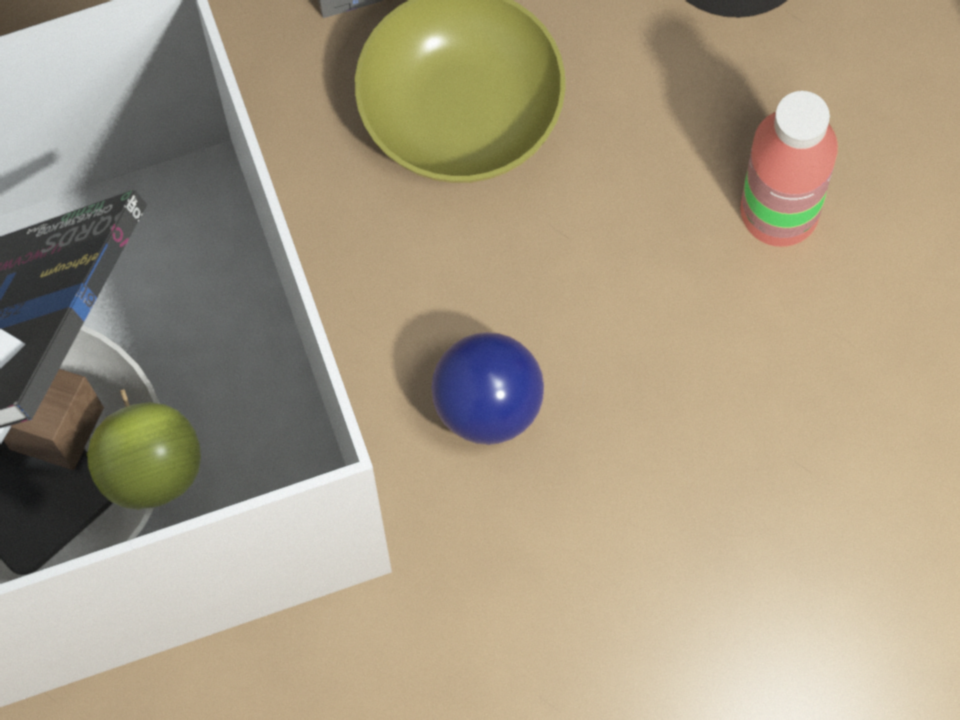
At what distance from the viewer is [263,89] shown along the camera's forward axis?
5.681 ft

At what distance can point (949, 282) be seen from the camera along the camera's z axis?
168.4 cm

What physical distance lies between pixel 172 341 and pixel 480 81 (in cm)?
25.4

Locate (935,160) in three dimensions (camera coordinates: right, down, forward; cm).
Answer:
(28.2, -12.4, 171.0)

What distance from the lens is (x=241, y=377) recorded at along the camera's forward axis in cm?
166.8

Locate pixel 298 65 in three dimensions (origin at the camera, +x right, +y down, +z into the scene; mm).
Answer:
(-114, -186, 1737)

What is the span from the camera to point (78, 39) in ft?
5.008

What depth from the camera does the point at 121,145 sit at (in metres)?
1.671

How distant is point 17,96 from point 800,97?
0.445 meters

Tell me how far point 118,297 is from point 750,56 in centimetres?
42.3

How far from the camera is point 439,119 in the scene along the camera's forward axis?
171.9cm

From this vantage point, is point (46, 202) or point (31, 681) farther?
point (46, 202)

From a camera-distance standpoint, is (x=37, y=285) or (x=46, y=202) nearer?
(x=37, y=285)

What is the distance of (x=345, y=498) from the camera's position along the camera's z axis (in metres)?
1.457

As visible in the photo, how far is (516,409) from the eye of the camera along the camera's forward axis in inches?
63.20

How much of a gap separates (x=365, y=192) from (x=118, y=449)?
26.6cm

